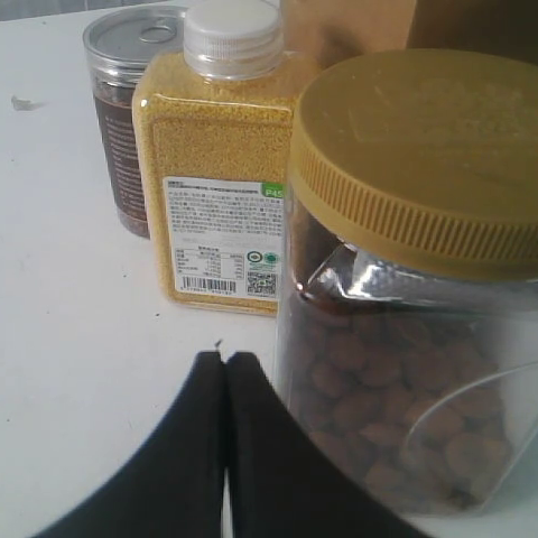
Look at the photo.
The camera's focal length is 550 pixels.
fingertip plane to the bottle at 215,191	0.137 m.
fingertip move to the can at 119,123	Left: 0.056 m / up: 0.028 m / forward: 0.202 m.
the jar at 423,336 horizontal side vs hand	Right.
lateral and vertical end effector move to the bottle at 215,191	Left: 0.003 m / up: 0.008 m.
the jar at 423,336 approach depth from the fingertips	0.034 m.
